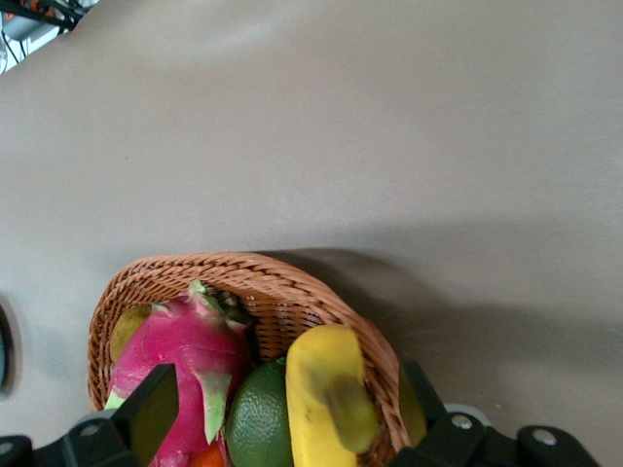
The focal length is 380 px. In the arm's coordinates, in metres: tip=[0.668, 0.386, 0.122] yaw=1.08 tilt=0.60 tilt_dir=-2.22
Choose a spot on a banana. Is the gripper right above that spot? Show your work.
Banana: pixel (325, 399)
Spot straight below the gripper: (301, 365)
Gap right in the image ≈ 0.023 m
Gap up in the image ≈ -0.003 m
Image right, in the arm's axes = (cos(yaw), sin(yaw)) = (cos(1.08), sin(1.08)) = (0.471, 0.882)
Image up, in the arm's axes = (-sin(yaw), cos(yaw)) = (-0.882, 0.471)
Move = gap right × image right + gap up × image up = 0.023 × (0.471, 0.882) + (-0.003) × (-0.882, 0.471) = (0.013, 0.019) m
New position = tip + move = (0.668, 0.386) + (0.013, 0.019) = (0.681, 0.405) m
Distance to move = √(0.013² + 0.019²) = 0.023 m
Lined up (within 0.02 m)? 0.023 ≥ 0.02, so no
